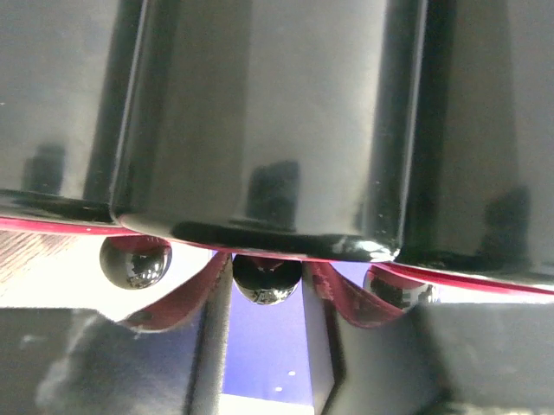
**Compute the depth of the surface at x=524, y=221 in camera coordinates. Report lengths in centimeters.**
7.7 cm.

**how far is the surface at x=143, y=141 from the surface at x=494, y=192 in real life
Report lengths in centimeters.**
8.3 cm.

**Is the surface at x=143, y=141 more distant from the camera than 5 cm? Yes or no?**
Yes.

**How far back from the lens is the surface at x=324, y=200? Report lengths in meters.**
0.075 m.

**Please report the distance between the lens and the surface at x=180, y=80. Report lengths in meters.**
0.075 m.

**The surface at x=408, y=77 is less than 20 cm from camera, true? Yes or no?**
Yes.

